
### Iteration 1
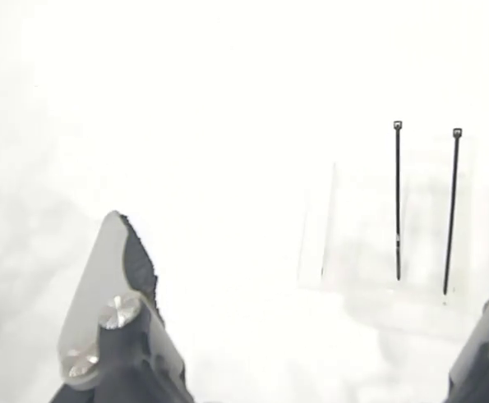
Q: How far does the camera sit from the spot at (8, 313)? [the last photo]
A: 0.378 m
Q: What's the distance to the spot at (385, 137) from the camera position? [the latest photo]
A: 0.239 m

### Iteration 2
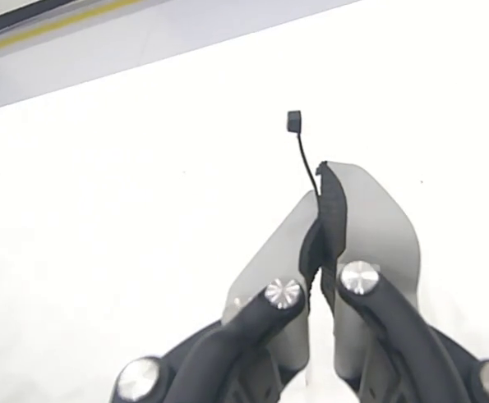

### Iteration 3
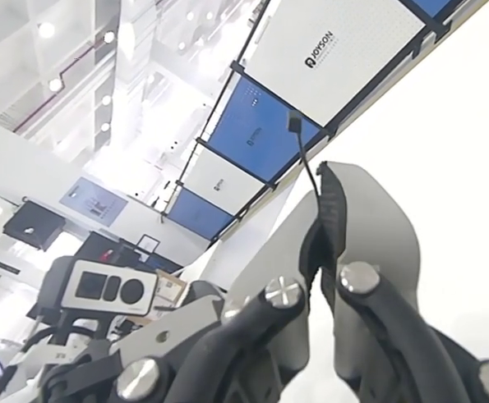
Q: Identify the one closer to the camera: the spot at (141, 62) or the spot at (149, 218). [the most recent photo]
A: the spot at (149, 218)
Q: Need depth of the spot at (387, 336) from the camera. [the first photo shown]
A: 0.218 m

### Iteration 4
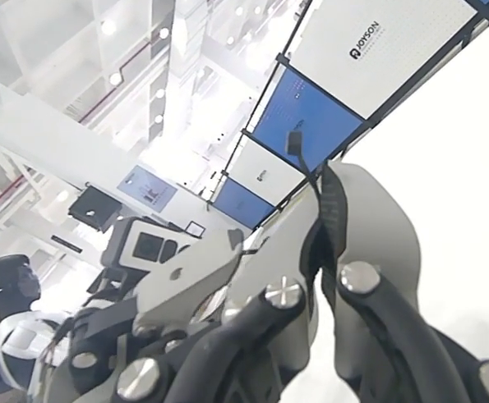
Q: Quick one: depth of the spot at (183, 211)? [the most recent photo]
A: 5.496 m
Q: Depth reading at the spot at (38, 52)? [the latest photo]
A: 7.139 m
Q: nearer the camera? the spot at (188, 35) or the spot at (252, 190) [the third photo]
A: the spot at (252, 190)
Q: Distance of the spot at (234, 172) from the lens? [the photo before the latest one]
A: 4.241 m
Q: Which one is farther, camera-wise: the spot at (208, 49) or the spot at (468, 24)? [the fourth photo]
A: the spot at (208, 49)
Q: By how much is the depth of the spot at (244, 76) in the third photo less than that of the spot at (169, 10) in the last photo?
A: 5.401 m
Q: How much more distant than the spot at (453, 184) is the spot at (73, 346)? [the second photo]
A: 0.095 m
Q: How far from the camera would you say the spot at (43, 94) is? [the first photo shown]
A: 0.408 m
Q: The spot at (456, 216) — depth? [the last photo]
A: 0.269 m
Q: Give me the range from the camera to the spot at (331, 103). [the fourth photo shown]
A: 3.231 m
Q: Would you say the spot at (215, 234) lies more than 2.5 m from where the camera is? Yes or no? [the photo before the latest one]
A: yes
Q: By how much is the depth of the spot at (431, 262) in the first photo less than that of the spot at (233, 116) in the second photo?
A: 0.220 m
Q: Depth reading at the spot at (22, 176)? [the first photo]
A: 0.403 m
